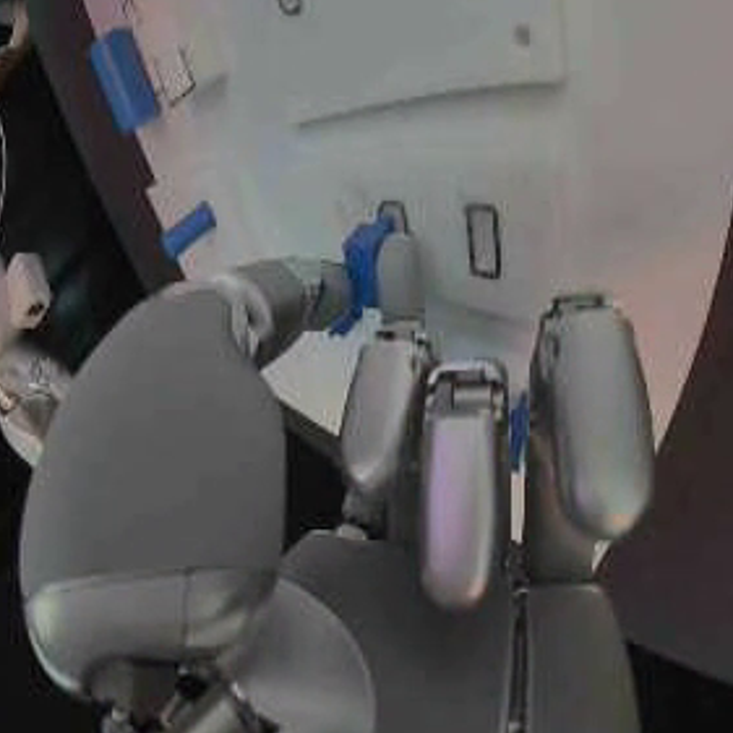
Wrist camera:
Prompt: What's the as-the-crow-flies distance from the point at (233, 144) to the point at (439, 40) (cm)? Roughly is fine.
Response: Looks like 14 centimetres.

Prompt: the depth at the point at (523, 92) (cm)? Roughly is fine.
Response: 9 centimetres, roughly.

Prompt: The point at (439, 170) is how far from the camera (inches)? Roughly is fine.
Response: It's 4 inches away.

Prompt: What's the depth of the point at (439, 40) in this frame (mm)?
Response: About 84 millimetres from the camera.

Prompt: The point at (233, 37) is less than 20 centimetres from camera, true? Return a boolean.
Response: True

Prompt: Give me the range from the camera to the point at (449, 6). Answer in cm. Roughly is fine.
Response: Maybe 8 centimetres.

